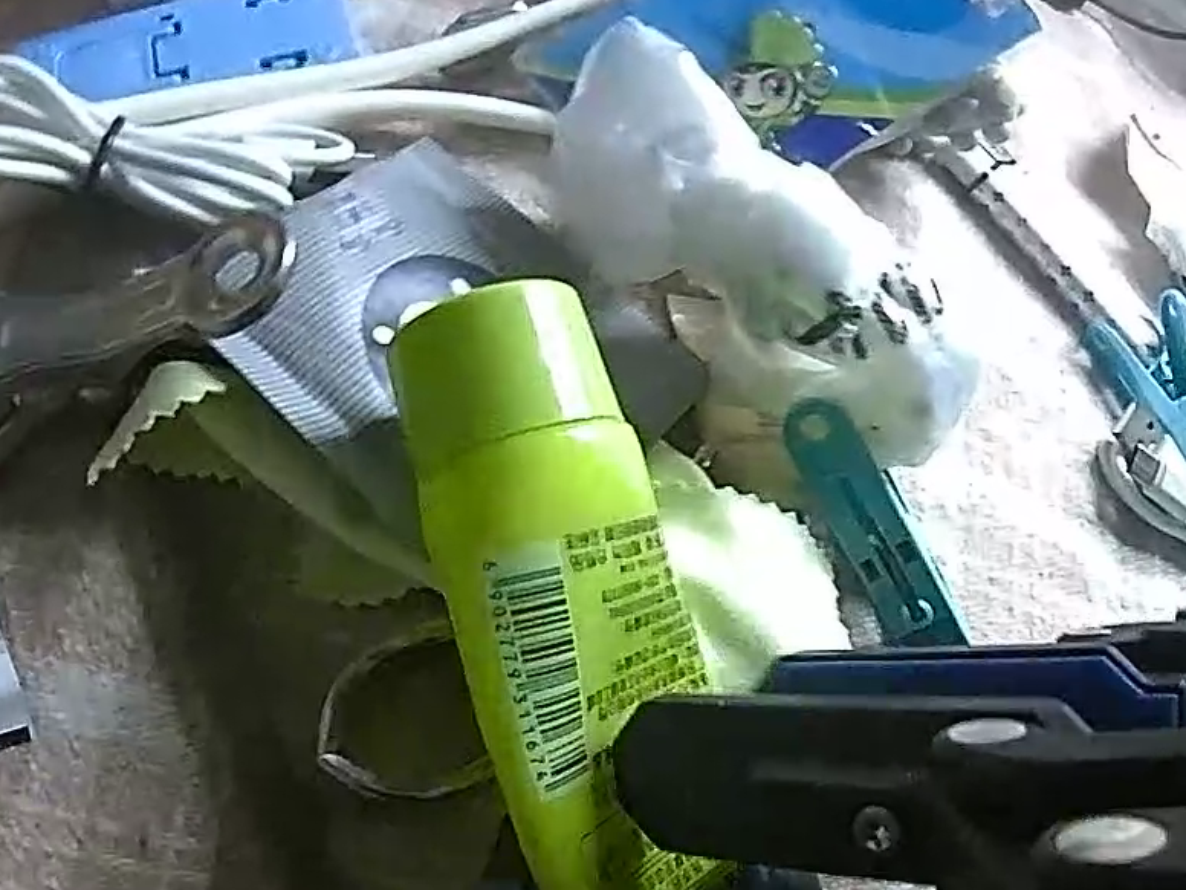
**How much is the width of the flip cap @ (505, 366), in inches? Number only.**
1.0

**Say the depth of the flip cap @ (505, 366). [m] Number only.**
0.106

